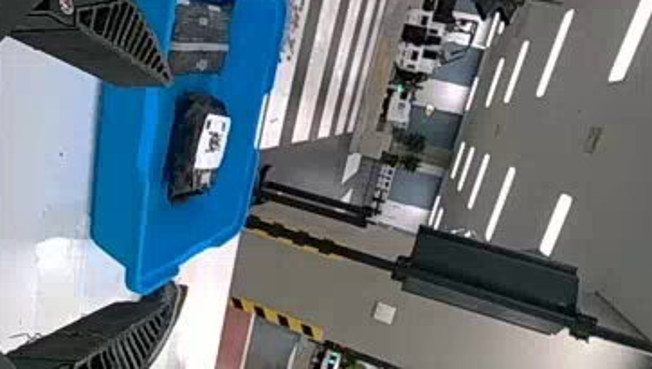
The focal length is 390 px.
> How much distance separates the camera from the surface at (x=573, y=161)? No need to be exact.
Somewhere near 169 in.
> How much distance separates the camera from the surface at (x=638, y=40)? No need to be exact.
Somewhere near 148 in.
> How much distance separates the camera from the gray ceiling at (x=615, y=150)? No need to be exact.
Somewhere near 140 in.
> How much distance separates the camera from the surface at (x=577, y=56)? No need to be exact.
Somewhere near 207 in.
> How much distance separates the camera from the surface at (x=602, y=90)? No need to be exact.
Somewhere near 165 in.
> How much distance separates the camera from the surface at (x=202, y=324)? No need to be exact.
Somewhere near 28 in.
